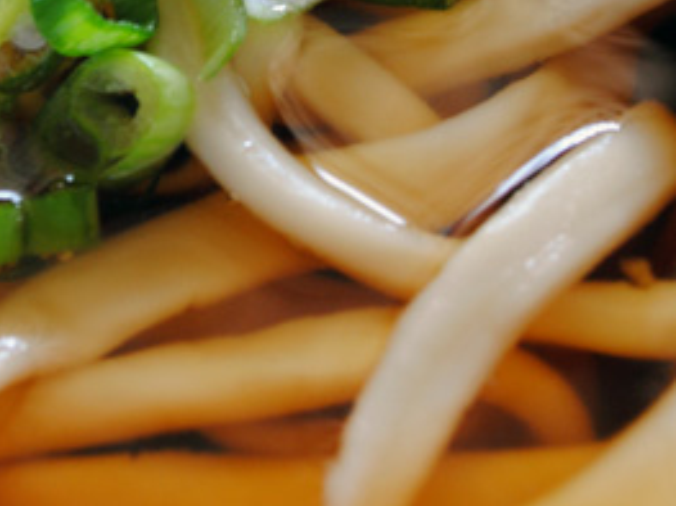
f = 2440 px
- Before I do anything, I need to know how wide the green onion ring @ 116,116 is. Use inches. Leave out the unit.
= 0.6
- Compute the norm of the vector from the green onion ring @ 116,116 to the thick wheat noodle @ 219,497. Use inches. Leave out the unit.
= 1.5
